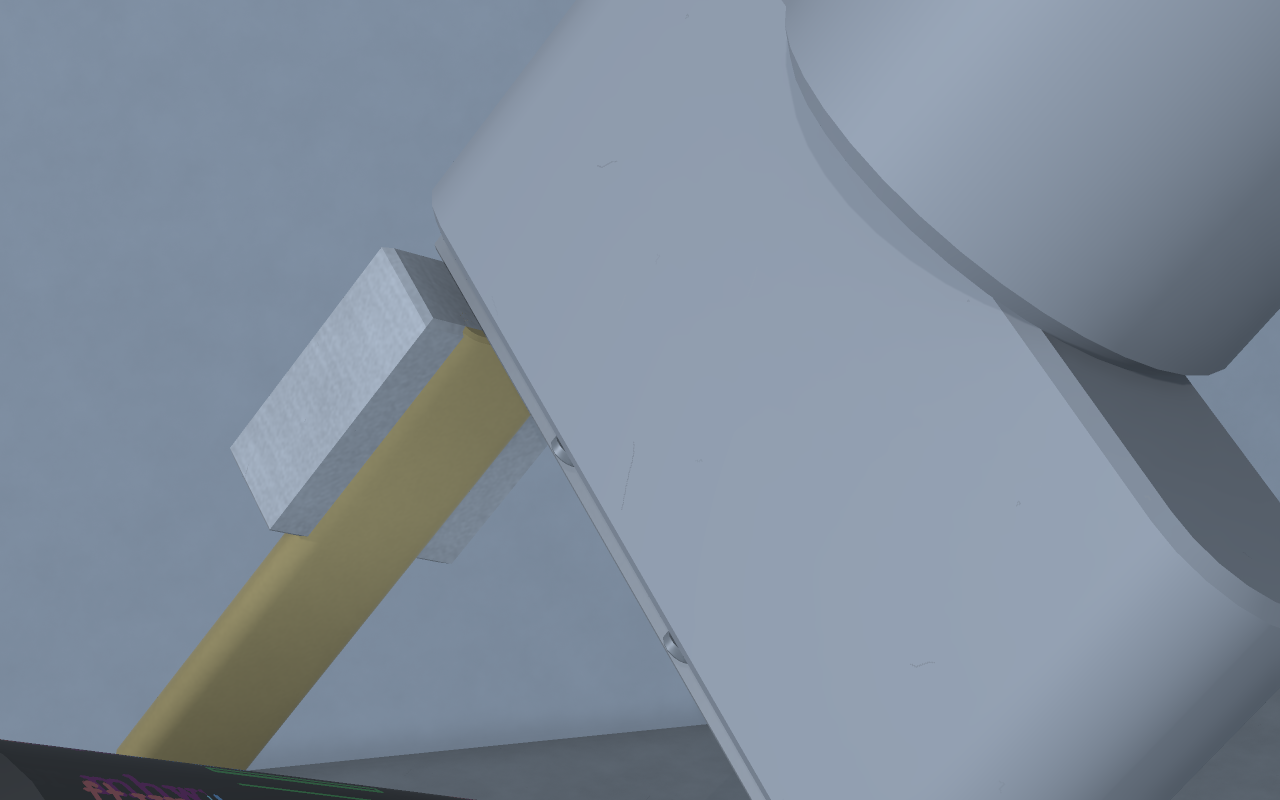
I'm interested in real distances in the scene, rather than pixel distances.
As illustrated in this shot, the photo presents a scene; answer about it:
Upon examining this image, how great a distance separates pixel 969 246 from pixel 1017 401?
0.061 ft

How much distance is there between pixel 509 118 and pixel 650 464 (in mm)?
57

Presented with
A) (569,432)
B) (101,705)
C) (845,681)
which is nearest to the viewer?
(845,681)

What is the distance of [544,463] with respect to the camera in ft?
11.589

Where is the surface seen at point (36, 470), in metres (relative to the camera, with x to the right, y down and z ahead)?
(-0.602, 0.070, 3.408)

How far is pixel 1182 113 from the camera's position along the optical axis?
363 mm

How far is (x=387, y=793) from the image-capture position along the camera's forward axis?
19.13 inches

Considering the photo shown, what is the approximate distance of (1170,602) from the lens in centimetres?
36.1

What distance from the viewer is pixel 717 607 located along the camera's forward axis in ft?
1.330

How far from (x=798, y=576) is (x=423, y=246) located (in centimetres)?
304.5

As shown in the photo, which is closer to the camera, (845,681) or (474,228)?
(845,681)

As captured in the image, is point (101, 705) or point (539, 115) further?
point (101, 705)

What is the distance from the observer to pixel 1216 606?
1.181 ft

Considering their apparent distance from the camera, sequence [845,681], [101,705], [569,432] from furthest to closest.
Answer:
[101,705]
[569,432]
[845,681]

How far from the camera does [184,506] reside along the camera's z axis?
11.338ft

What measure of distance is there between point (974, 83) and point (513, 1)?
302.7 centimetres

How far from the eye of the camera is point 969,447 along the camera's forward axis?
382 millimetres

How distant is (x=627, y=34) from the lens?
434 mm

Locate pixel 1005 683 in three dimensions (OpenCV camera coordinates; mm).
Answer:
(40, 31, 372)

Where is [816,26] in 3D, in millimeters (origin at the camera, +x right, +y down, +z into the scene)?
(20, -42, 386)

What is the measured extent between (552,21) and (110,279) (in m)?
0.505

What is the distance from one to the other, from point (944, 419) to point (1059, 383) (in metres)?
0.016
